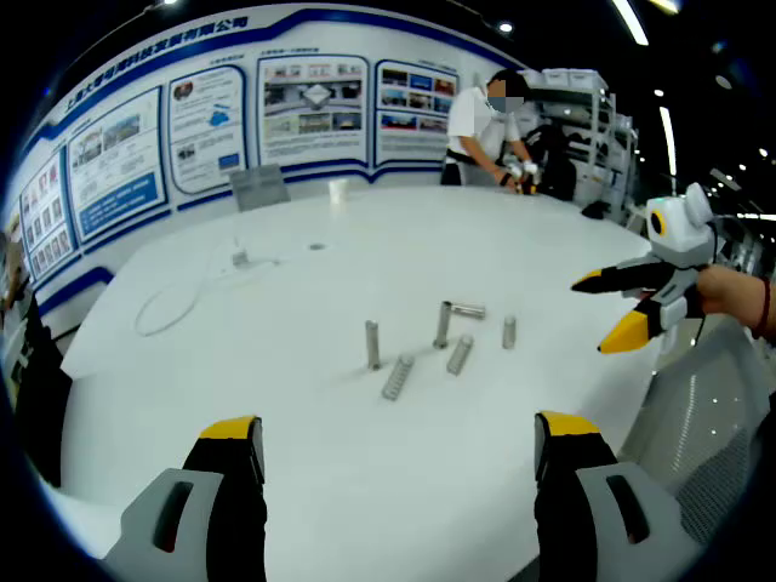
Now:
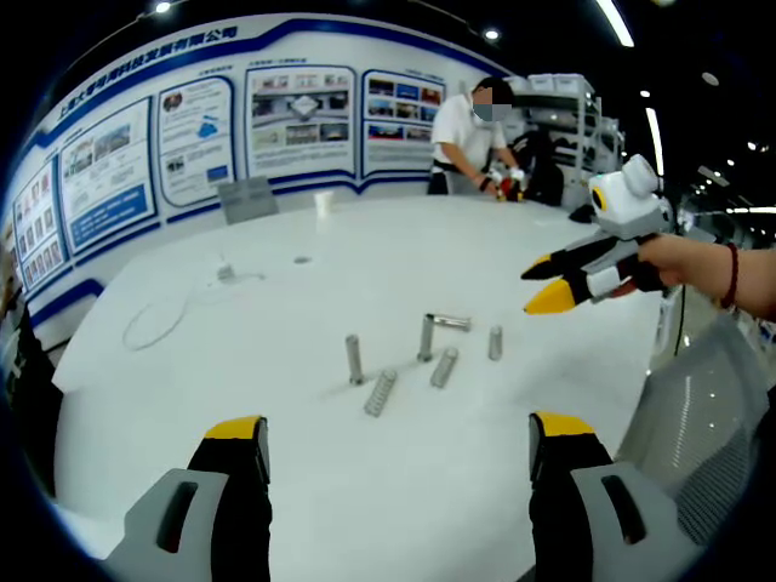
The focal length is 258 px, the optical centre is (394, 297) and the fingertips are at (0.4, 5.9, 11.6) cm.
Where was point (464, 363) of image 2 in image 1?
[479, 350]
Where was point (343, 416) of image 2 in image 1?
[359, 401]
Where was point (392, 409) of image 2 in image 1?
[408, 394]
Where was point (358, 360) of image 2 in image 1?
[376, 345]
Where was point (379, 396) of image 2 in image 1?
[396, 381]
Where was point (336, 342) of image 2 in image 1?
[353, 328]
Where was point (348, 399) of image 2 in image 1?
[365, 384]
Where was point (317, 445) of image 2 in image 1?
[332, 430]
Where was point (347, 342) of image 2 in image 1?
[366, 327]
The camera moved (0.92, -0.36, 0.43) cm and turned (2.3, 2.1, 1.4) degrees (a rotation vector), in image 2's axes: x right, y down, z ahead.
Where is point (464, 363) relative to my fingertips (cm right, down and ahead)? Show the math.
Same point in image 1: (479, 350)
Lens distortion: small
Without the rotation = (479, 350) rotated by (-2.3, -2.1, -1.4) degrees = (471, 358)
Parallax in x = 471 - 464 = 7 px, too small to triangulate
Depth ≈ 28.0 cm
Right of the camera ≈ 8.1 cm
Down from the camera ≈ 7.5 cm
From the fingertips = (right, down, depth) - fingertips = (8.1, 7.5, 28.0) - (0.4, 5.9, 11.6) = (7.7, 1.6, 16.4) cm
Would the fingertips close on that exact spot? no
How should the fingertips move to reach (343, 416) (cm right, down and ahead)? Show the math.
Same point in image 1: (359, 401)
Lens distortion: small
Without the rotation = (359, 401) rotated by (-2.3, -2.1, -1.4) degrees = (351, 415)
Parallax in x = 351 - 343 = 8 px, too small to triangulate
Depth ≈ 21.9 cm
Right of the camera ≈ -4.7 cm
Down from the camera ≈ 11.1 cm
From the fingertips = (right, down, depth) - fingertips = (-4.7, 11.1, 21.9) - (0.4, 5.9, 11.6) = (-5.1, 5.2, 10.3) cm
Would the fingertips close on that exact spot? no
